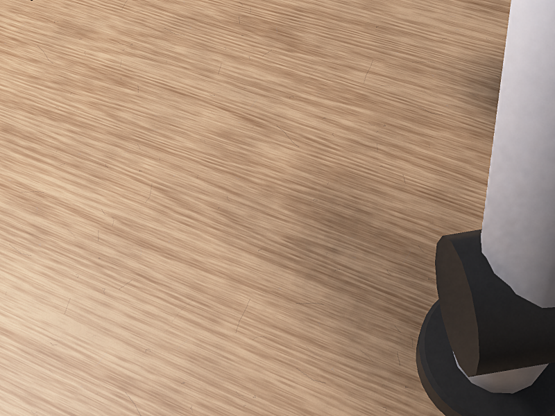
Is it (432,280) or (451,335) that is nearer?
(451,335)

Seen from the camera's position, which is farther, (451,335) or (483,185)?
(483,185)

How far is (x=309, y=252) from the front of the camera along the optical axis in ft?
2.225

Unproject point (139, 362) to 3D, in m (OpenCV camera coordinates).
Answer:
(-0.123, 0.138, 0.634)

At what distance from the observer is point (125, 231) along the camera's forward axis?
704 mm

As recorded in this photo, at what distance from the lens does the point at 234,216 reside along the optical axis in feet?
2.309

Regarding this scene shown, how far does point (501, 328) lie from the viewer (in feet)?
1.438

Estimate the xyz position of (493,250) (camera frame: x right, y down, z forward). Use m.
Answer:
(0.132, 0.026, 0.436)

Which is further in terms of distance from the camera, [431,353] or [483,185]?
[483,185]

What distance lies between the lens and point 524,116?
14.10 inches

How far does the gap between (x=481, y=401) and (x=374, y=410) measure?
0.089m

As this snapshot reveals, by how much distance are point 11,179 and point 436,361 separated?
1.528 feet

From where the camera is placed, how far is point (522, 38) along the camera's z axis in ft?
1.107

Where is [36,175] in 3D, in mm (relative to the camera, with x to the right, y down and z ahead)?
(-252, -34, 746)

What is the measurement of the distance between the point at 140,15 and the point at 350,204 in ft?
1.185

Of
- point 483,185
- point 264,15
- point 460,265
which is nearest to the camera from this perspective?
point 460,265

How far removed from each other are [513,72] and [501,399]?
12.09 inches

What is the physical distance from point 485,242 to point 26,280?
444 millimetres

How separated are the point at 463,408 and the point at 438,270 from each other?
0.124 m

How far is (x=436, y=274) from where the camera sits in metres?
0.526

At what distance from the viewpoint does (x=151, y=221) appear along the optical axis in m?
0.708

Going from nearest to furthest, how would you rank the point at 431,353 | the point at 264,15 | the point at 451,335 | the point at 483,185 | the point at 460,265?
the point at 460,265 → the point at 451,335 → the point at 431,353 → the point at 483,185 → the point at 264,15

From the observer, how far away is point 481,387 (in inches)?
22.34
